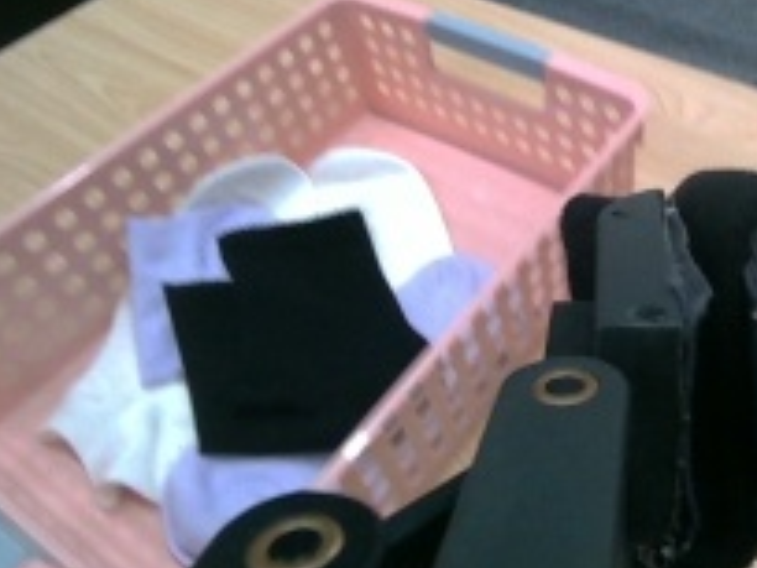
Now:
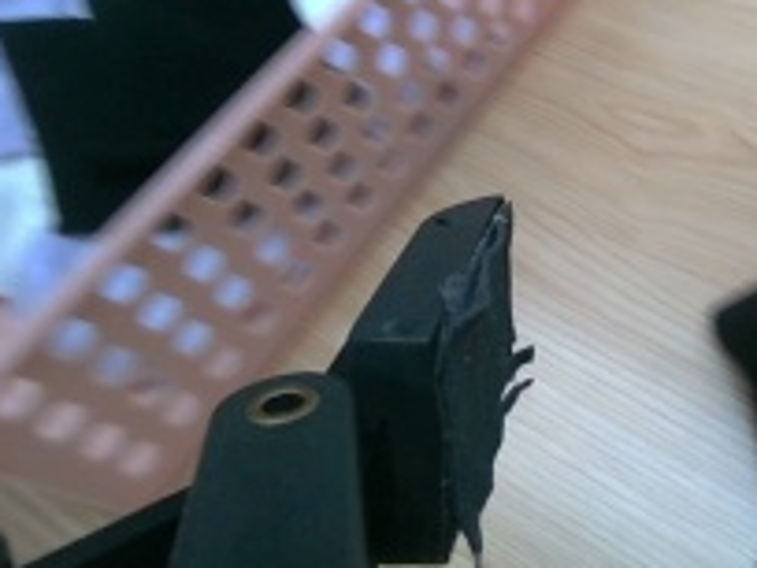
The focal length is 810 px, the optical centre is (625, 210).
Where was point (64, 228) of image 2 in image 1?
[201, 448]
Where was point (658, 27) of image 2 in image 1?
hidden
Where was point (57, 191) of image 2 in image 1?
[195, 415]
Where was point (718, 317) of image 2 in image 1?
hidden
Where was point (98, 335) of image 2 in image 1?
hidden
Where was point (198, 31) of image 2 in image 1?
[311, 291]
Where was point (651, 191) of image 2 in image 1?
hidden
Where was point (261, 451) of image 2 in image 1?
on the gripper
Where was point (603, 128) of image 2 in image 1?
hidden
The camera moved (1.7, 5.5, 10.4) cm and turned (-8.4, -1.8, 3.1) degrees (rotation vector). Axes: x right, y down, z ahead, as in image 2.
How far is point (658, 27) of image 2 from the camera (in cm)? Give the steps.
In image 1: hidden, so can't triangulate
Estimated depth ≈ 30.4 cm
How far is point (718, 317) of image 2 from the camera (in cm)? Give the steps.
In image 1: hidden, so can't triangulate
Estimated depth ≈ 23.8 cm
